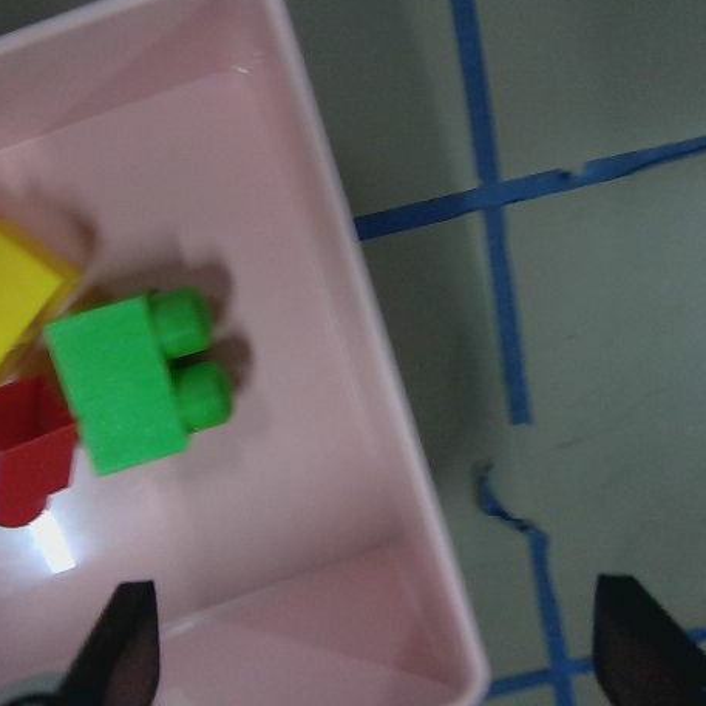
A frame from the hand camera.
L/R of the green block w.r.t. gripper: left
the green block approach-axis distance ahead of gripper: 11.6 cm
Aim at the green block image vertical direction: up
